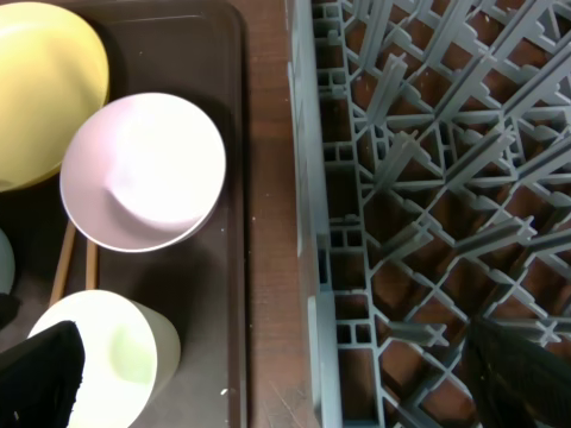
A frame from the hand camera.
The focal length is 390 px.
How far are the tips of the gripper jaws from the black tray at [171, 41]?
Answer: 33.0 cm
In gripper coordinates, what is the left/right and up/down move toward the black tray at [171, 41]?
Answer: 8.7 cm to the left, 6.8 cm up
